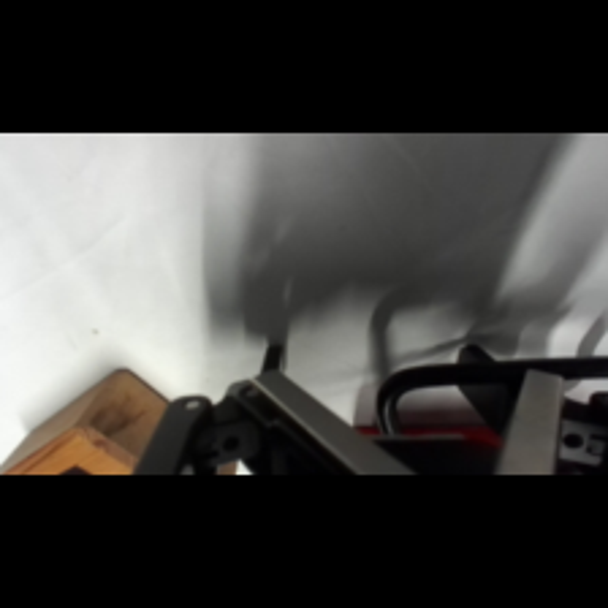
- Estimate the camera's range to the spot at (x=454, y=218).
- 12 cm
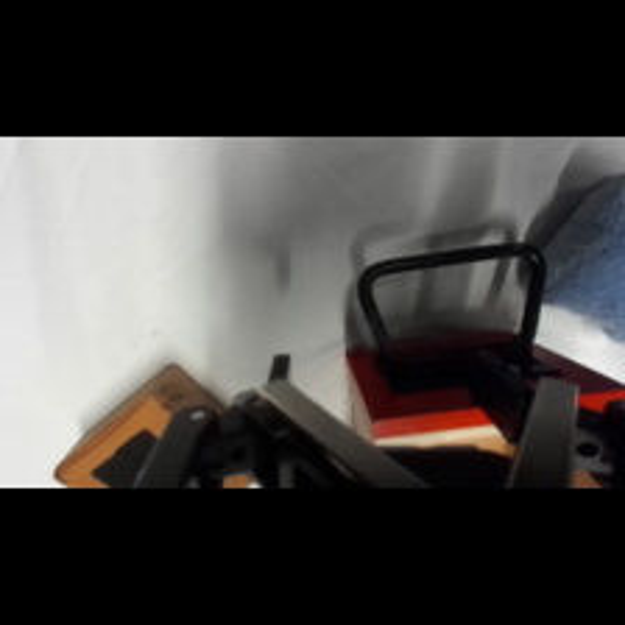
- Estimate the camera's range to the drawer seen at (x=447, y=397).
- 17 cm
